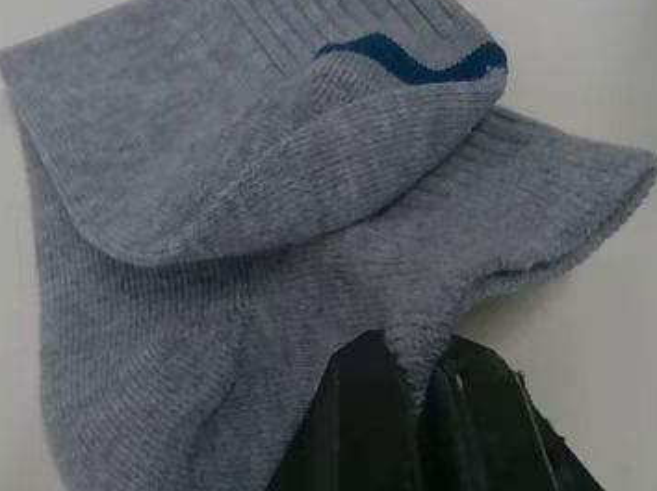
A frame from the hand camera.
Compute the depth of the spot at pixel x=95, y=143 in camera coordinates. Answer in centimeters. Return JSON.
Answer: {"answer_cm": 12.5}
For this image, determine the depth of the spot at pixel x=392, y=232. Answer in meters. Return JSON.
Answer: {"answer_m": 0.106}
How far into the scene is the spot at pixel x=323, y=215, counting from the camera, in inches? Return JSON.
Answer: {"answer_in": 4.1}
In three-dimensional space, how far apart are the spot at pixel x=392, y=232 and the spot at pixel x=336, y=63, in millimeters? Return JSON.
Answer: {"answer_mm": 29}
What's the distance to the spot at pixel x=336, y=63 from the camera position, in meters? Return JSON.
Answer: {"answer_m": 0.116}
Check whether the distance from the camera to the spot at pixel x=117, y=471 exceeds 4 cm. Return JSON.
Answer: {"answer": true}
